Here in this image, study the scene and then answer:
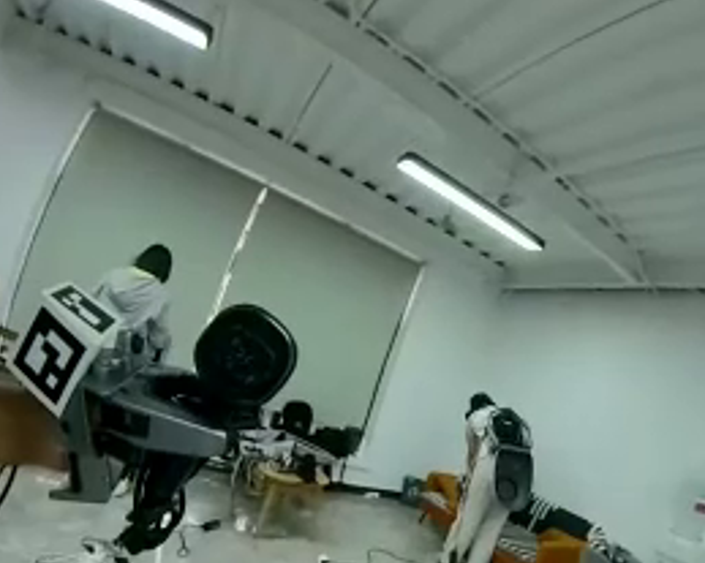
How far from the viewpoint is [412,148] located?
3.257m

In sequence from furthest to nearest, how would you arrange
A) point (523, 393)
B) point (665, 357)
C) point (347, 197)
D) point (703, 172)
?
point (347, 197)
point (523, 393)
point (665, 357)
point (703, 172)

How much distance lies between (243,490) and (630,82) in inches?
152.33

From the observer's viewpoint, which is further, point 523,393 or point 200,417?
point 523,393

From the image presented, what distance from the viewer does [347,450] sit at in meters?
4.269

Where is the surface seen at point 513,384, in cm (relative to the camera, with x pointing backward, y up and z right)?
(-402.4, -105.9, 161.7)

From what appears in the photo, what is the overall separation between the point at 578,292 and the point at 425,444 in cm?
243.0

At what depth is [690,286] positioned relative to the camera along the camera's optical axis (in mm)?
2406

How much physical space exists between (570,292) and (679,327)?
1.371 m

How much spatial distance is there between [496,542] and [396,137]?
3161mm

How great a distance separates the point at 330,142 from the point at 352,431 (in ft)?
9.188

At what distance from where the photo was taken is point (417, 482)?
4294 millimetres

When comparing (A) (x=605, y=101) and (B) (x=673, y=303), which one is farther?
(B) (x=673, y=303)

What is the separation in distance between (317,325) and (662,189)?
11.184 ft

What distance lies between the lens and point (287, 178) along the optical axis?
4.289 metres

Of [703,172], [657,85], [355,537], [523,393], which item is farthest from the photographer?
[523,393]

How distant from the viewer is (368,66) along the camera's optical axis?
230.2 centimetres

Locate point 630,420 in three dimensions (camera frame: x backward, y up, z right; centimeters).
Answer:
(-258.1, -104.7, 210.1)

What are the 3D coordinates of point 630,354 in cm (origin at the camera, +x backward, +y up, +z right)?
(-284.5, -53.8, 223.6)

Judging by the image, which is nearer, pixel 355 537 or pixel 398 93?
pixel 398 93

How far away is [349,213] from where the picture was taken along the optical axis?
14.498ft

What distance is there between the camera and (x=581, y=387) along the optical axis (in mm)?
3180

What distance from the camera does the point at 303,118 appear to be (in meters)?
3.593
